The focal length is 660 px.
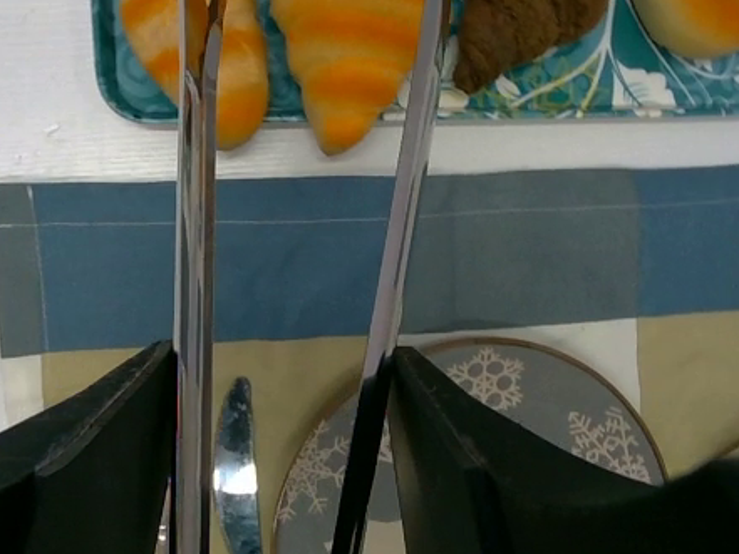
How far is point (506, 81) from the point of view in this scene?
0.350 metres

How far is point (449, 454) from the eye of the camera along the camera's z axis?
0.088 meters

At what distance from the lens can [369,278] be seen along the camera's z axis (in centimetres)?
33.8

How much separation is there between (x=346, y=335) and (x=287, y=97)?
12.4 cm

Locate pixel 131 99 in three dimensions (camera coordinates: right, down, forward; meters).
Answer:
(-0.116, -0.087, 0.311)

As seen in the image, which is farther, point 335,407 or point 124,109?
point 335,407

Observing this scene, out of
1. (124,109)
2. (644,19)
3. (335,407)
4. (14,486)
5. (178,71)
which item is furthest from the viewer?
(644,19)

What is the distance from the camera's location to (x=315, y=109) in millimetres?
301

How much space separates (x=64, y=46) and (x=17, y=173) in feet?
0.217

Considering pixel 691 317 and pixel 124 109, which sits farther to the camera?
pixel 691 317

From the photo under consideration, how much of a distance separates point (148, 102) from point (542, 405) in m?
0.254

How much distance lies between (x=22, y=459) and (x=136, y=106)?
0.266 m

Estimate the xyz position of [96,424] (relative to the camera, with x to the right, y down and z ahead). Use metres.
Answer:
(-0.040, 0.021, 0.092)

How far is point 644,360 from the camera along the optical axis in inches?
14.64

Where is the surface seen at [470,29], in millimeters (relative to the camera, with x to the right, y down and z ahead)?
(47, -118, 318)

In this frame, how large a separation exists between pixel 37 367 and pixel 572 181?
29.2 cm

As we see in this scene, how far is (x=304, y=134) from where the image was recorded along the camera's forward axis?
33.1 cm

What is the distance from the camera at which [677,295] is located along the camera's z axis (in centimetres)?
37.5

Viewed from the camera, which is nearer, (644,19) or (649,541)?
(649,541)

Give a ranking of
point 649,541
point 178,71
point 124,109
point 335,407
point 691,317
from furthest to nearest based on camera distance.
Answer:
point 691,317 > point 335,407 > point 124,109 > point 178,71 > point 649,541

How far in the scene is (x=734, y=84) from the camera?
37.6 centimetres

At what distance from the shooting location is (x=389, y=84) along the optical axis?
0.300 metres

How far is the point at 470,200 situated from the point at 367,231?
57mm
